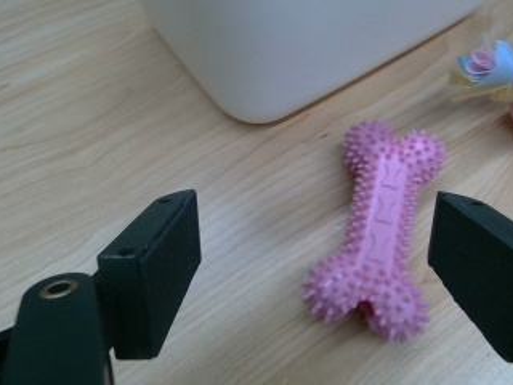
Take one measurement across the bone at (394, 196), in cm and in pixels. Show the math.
True size ≈ 10.1 cm
Opposite edges: (362, 313), (412, 132)
Apparent size = √((412 − 362)² + (313 − 132)²) = 188 px
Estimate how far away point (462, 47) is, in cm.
26.9
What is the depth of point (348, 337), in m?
0.174
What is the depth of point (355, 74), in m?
0.235
